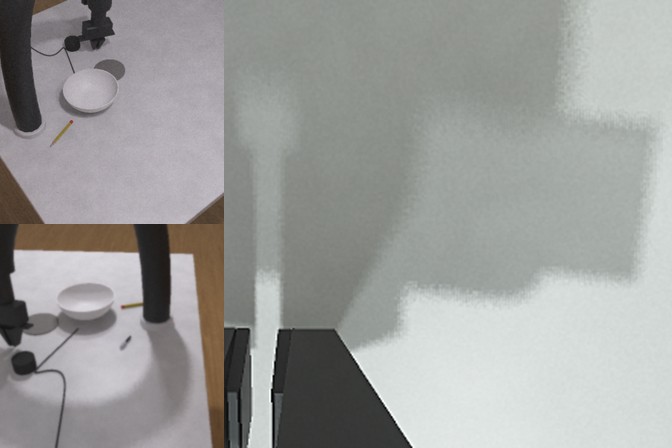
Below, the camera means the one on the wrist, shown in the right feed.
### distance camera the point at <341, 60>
0.136 meters

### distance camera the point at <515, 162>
0.143 meters

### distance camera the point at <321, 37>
0.135 meters

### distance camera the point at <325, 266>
0.148 meters

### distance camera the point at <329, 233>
0.146 meters

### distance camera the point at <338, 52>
0.136 meters

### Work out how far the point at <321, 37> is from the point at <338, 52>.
0.004 meters

